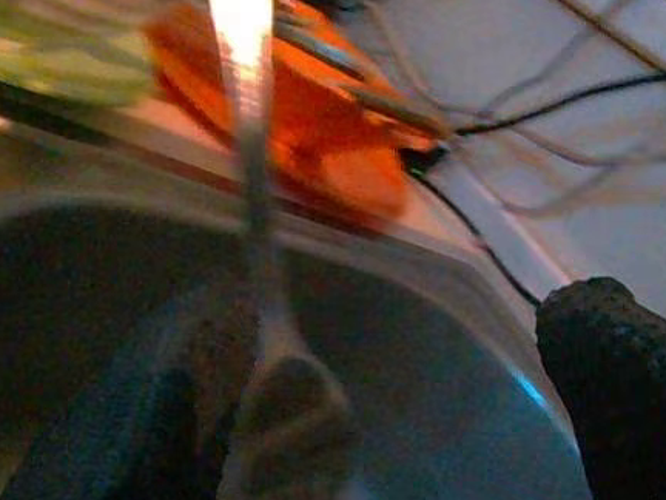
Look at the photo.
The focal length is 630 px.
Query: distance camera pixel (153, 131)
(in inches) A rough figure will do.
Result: 12in
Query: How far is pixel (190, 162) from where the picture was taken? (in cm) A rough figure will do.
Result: 30cm
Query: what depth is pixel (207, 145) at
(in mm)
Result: 328mm
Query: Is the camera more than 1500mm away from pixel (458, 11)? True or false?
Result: false
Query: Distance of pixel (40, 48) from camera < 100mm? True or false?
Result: false
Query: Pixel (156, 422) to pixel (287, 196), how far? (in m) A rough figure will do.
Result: 0.29m
